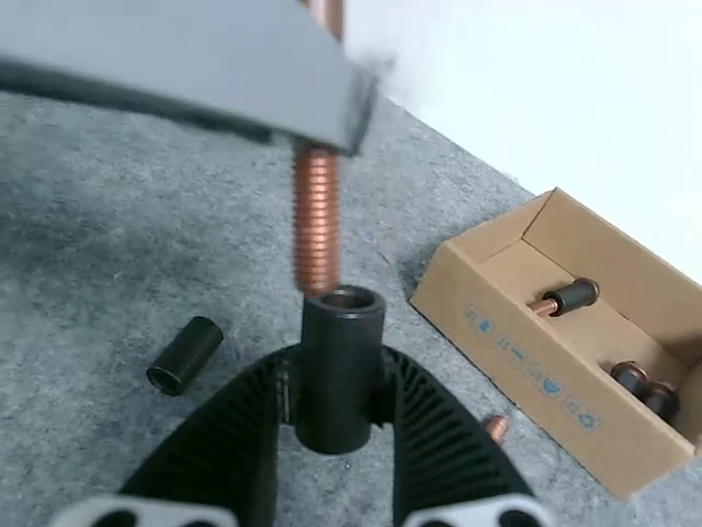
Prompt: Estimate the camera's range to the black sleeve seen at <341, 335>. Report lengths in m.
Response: 0.108 m

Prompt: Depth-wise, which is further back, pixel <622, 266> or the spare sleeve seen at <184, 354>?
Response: Pixel <622, 266>

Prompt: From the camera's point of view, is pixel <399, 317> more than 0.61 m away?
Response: Nope

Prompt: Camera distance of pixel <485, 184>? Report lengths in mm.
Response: 454 mm

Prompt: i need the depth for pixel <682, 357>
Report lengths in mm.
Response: 341 mm

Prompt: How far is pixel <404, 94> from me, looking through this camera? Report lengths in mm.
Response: 520 mm

